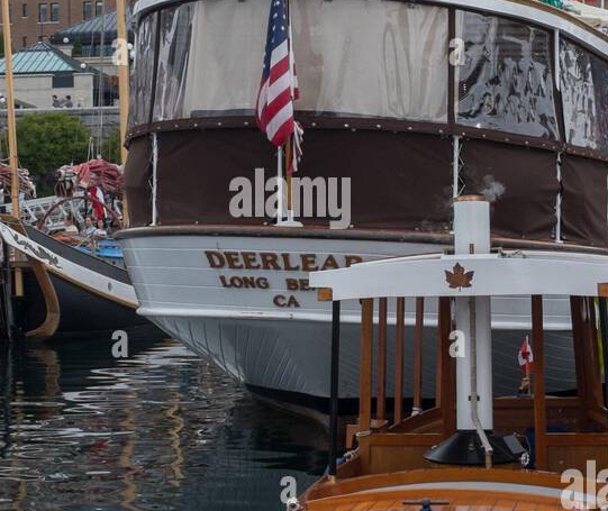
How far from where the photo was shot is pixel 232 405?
74.0 ft

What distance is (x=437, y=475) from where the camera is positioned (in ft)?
31.3

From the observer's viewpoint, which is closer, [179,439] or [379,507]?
[379,507]

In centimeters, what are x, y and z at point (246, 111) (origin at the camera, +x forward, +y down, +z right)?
(1601, -145, -58)

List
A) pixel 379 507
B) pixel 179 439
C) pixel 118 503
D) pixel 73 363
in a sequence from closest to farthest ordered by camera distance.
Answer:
pixel 379 507, pixel 118 503, pixel 179 439, pixel 73 363

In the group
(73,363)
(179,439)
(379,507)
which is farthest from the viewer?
(73,363)

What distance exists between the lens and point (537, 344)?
10171mm

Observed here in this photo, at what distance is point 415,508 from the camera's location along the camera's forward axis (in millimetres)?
9064

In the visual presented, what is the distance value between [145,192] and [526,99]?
428 centimetres

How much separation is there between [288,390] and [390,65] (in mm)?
4249

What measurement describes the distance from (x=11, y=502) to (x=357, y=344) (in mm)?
3926

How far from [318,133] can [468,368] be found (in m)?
6.17

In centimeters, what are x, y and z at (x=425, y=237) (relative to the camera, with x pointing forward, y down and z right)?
(1539, -17, 118)

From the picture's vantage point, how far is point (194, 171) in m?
16.5

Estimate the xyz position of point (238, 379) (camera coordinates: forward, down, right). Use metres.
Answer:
(18.54, 1.45, -0.76)

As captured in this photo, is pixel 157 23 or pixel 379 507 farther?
pixel 157 23

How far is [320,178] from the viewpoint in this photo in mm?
15703

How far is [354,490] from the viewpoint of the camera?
978 centimetres

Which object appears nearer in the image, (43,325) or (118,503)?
(118,503)

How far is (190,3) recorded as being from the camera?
53.8 ft

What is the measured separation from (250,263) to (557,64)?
378 cm

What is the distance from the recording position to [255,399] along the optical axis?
22.1 m

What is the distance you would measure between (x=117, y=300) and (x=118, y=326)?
119 cm
